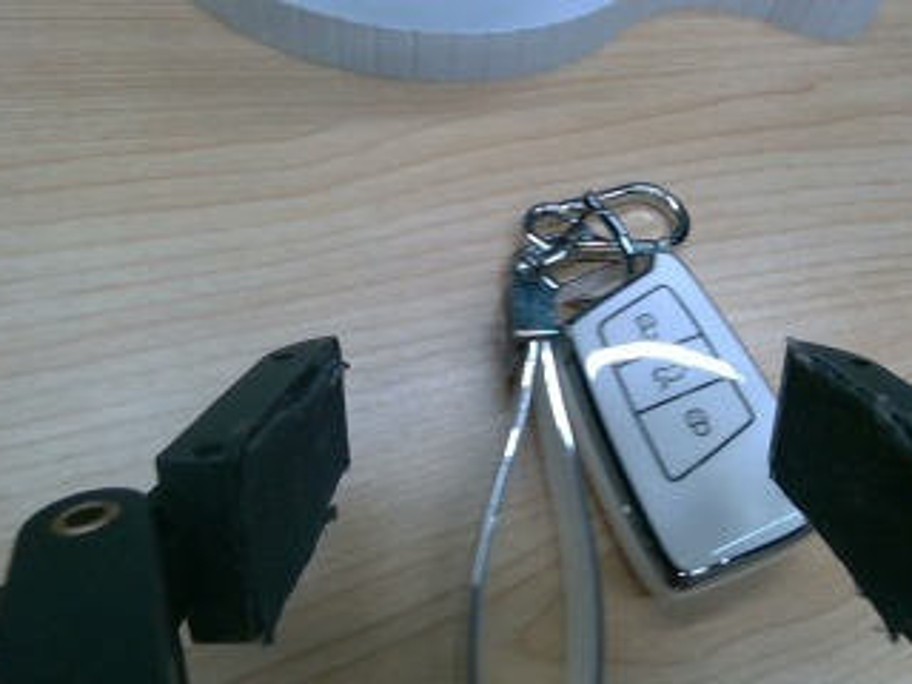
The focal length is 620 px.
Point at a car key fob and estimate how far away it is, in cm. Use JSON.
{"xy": [671, 400], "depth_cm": 11.8}
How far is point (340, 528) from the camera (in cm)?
11.3
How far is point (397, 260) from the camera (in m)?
0.143
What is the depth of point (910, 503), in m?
0.068
